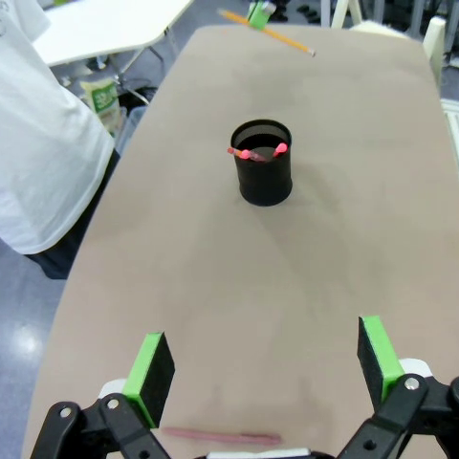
> How wide is the pen holder at pixel [264, 181], so I know how far to open the claw? Round it.
Approximately 7 centimetres.
> What's the depth of the pen holder at pixel [264, 181] in this frame? Round it.
Approximately 47 centimetres.
> What's the biggest dimension of the pen holder at pixel [264, 181]? Round it.
Approximately 13 centimetres.
